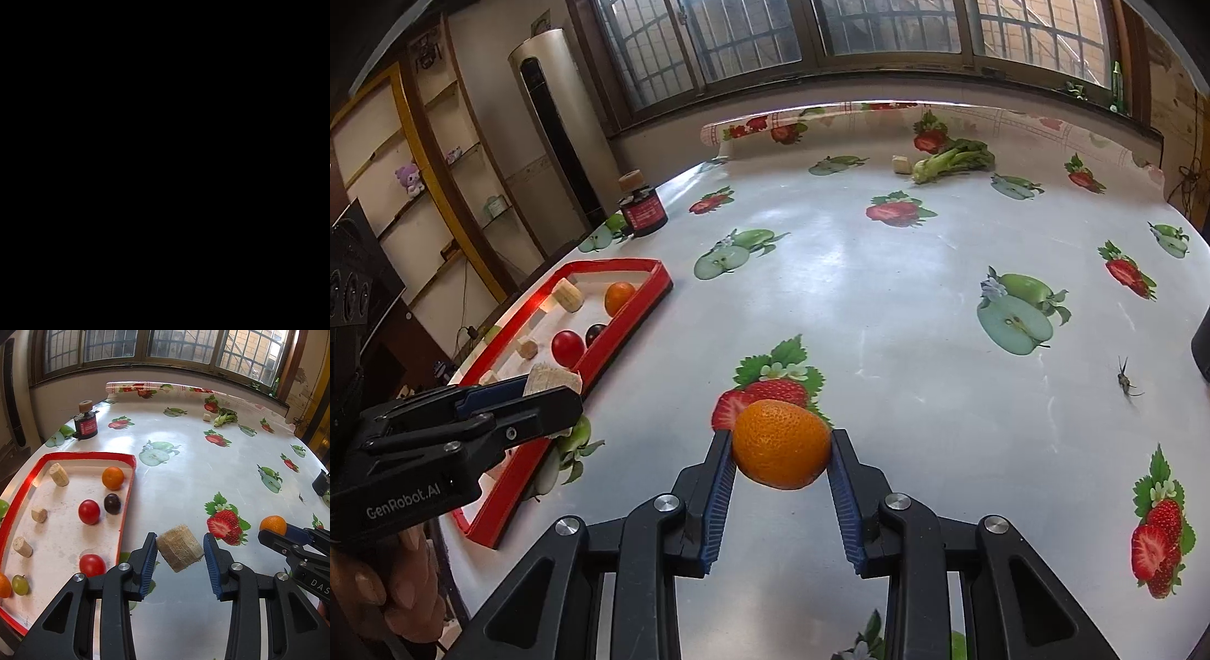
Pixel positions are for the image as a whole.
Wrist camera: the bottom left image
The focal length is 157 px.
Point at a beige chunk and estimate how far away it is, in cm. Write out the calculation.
Pixel: (179, 550)
Opposite edges: (168, 530), (191, 565)
Size in the image = sqrt((191 - 168)^2 + (565 - 530)^2) = 42 px
Real size: about 2.9 cm
Distance = focal length * real size / size in the image = 157 * 2.9 / 42 = 10.8 cm
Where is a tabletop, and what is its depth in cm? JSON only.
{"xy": [201, 472], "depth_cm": 29.4}
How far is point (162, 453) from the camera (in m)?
0.31
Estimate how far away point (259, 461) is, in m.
0.37
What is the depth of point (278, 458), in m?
0.42
